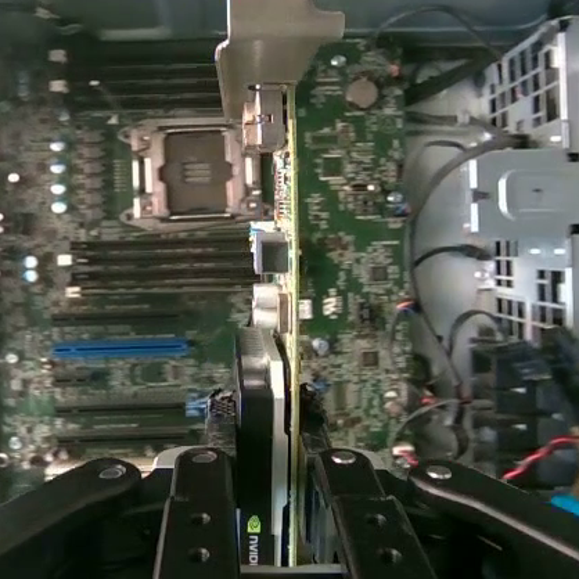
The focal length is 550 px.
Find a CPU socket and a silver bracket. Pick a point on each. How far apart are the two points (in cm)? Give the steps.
CPU socket: at (196, 177), depth ≈ 36.8 cm
Silver bracket: at (532, 194), depth ≈ 29.4 cm
Difference across the image ≈ 18.9 cm
Depth difference = 36.8 - 29.4 = 7.4 cm
Straight-line distance = sqrt(difference across the image^2 + depth difference^2) = sqrt(18.9^2 + 7.4^2) = 20.3 cm
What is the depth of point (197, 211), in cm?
36.7
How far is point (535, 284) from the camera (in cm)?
33.1
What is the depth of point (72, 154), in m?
0.37
